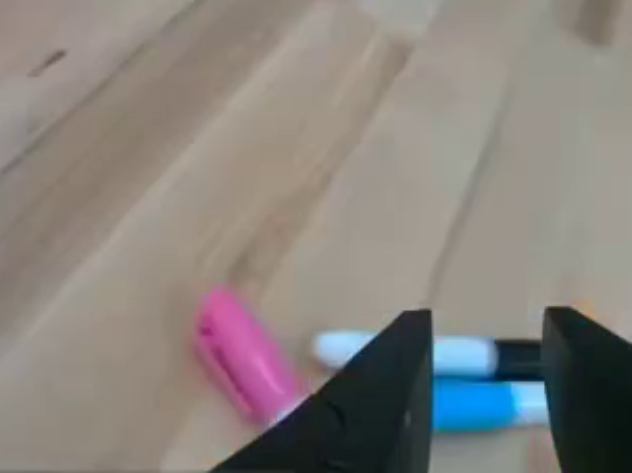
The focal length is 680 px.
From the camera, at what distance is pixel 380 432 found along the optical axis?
0.07 m

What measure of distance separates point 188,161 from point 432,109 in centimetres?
10.0

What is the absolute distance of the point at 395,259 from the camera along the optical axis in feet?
0.71

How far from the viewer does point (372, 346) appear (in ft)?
0.29

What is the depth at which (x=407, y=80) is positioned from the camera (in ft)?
0.88

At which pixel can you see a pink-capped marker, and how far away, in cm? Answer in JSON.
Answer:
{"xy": [245, 355], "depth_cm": 17.3}

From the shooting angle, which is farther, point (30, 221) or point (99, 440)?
point (30, 221)

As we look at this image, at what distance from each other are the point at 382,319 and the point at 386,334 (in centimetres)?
10.7

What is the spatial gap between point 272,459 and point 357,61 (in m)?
0.22

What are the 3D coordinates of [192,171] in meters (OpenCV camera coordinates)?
(-0.036, -0.020, 0.215)

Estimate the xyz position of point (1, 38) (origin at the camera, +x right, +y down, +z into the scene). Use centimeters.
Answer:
(-9.5, -6.1, 22.4)

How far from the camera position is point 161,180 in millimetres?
210

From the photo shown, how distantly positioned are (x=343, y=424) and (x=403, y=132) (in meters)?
0.19

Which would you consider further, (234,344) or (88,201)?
(88,201)

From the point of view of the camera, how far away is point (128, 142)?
0.21 metres

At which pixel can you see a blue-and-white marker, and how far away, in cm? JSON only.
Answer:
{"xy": [459, 405], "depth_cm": 18.0}

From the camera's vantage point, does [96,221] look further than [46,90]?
No

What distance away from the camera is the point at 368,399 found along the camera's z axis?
0.07 m

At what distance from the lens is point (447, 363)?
0.615 feet
